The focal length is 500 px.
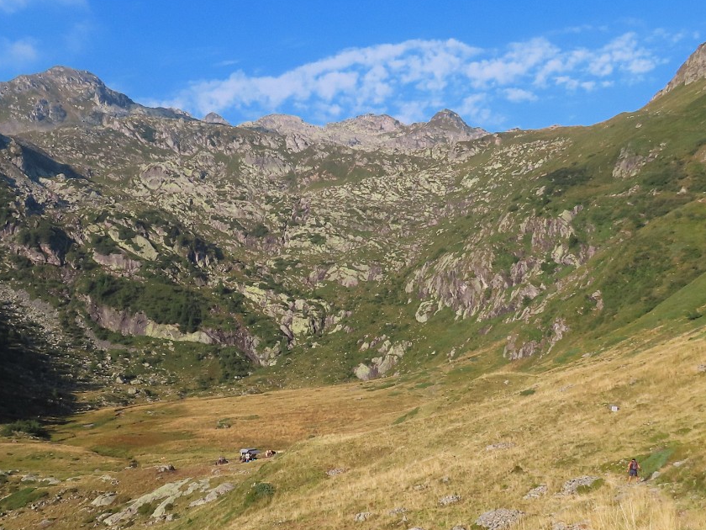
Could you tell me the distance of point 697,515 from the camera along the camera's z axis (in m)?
11.6

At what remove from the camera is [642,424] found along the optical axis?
2780 centimetres

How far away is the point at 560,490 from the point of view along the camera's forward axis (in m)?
21.7

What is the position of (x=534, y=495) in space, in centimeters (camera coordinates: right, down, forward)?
(762, 1006, 2170)

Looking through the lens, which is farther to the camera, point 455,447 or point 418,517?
point 455,447

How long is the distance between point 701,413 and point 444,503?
13.6 m

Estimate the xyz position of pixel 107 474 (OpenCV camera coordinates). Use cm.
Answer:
(-2869, 2458, 5234)

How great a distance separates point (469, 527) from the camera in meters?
19.7

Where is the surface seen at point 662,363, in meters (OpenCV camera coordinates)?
(22.20, 7.71, 39.75)

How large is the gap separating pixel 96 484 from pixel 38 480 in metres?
11.7

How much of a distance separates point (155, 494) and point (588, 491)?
3775 centimetres

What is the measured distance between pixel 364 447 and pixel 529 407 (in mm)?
12928

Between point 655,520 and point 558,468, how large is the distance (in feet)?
48.8

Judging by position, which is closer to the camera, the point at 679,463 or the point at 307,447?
the point at 679,463

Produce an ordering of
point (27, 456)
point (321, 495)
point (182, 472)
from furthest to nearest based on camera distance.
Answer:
point (27, 456)
point (182, 472)
point (321, 495)

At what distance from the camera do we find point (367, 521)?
2275 cm

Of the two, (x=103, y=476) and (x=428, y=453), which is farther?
(x=103, y=476)

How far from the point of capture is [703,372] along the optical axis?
34.7 metres

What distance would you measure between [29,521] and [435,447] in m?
39.9

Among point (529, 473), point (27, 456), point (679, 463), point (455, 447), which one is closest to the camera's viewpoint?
point (679, 463)

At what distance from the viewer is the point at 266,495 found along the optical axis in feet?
103

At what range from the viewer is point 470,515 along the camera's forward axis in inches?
825

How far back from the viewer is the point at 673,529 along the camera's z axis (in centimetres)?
1031
